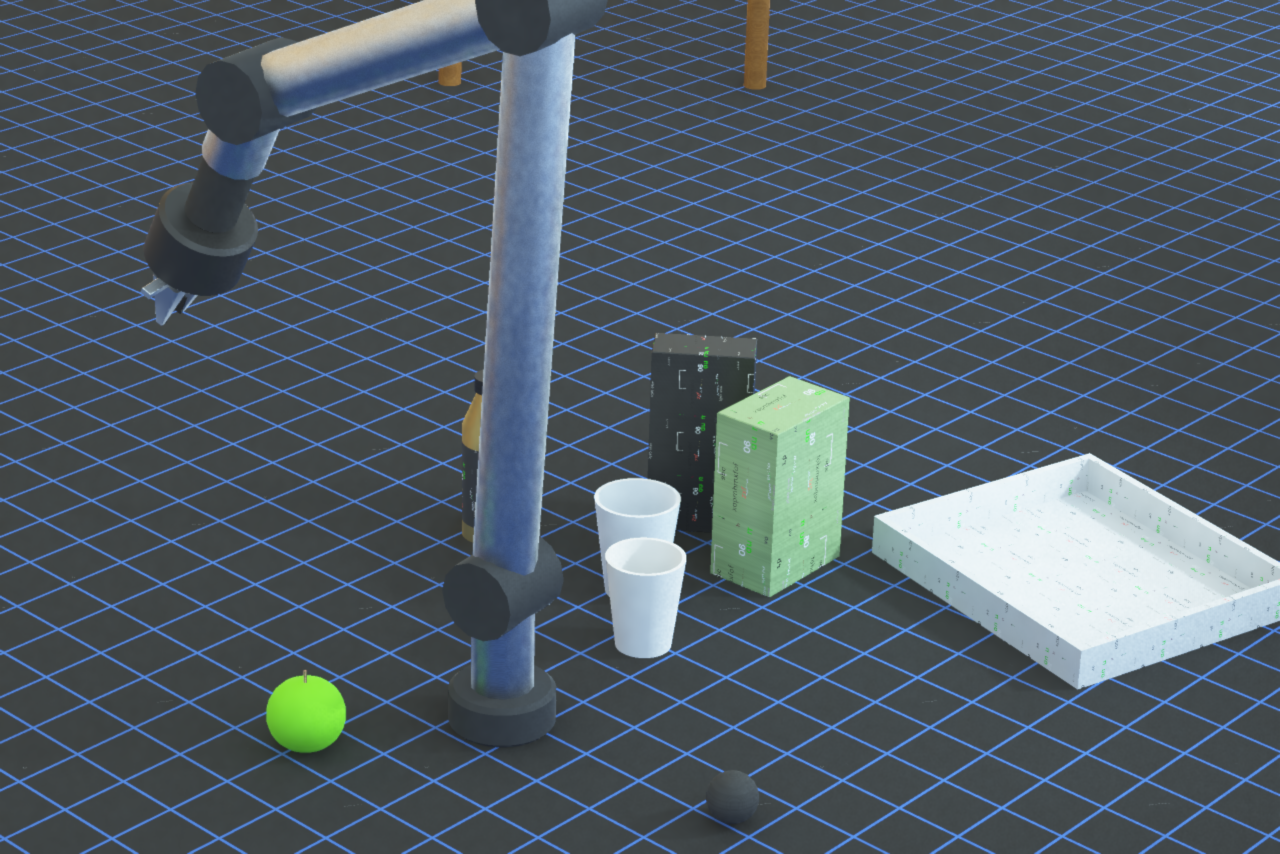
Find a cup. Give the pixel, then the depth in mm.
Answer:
(644, 594), 2459 mm

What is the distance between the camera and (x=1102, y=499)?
2769 mm

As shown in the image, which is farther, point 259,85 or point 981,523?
point 981,523

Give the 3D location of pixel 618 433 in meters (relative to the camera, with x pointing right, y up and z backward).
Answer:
(-0.020, -0.006, -2.877)

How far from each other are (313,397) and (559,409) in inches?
9.37

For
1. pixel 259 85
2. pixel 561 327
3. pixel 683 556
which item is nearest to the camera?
pixel 259 85

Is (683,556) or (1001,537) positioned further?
(1001,537)

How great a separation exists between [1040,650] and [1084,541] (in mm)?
225

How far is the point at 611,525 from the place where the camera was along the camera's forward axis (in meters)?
2.541

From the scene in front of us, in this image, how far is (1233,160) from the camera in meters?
3.597

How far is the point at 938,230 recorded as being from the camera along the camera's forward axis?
3.369 meters

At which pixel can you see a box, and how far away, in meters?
(691,414), 2.649 meters

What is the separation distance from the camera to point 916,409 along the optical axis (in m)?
2.944

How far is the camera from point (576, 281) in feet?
10.528

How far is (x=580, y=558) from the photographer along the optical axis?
2647 millimetres

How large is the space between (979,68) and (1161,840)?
1.783m

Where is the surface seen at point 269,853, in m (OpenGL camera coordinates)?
(-0.271, -0.312, -2.220)

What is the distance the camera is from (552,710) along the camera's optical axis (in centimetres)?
237.6

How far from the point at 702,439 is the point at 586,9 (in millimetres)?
626
